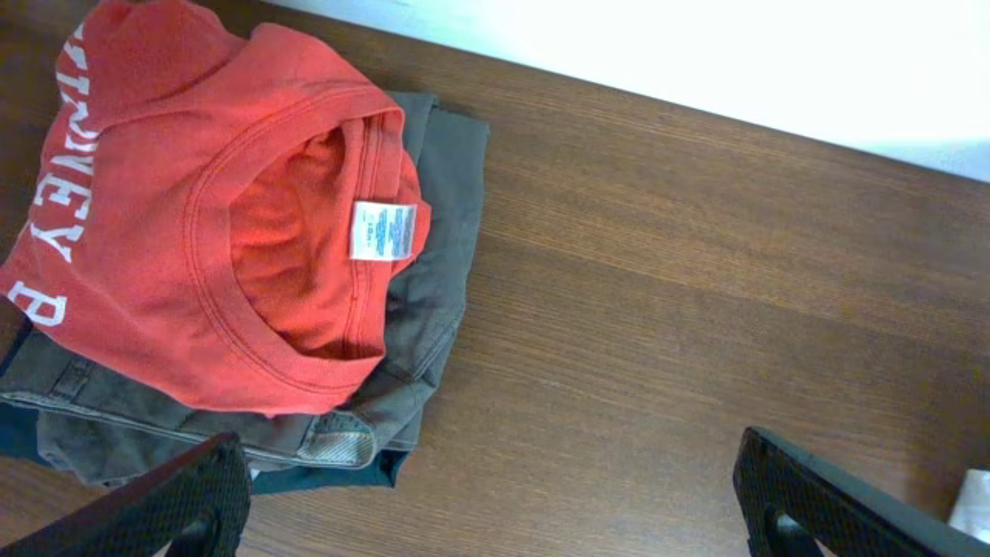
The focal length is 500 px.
**Question:** Does the red garment at pixel <180, 271> appear to the right of the jaws? Reply YES or NO.
**Answer:** NO

**Question:** Advancing 9cm: do the gripper fingertips stop short of the grey garment at pixel <104, 409>? Reply YES or NO.
**Answer:** YES

**Question:** hey, quick one: which side does the grey garment at pixel <104, 409> need to scoot toward to be centred horizontally in the picture?
**Answer:** Right

**Question:** Relative to the photo, should the grey garment at pixel <104, 409> be pushed down or up so it arrives at the red garment at pixel <180, 271>?
**Answer:** Up

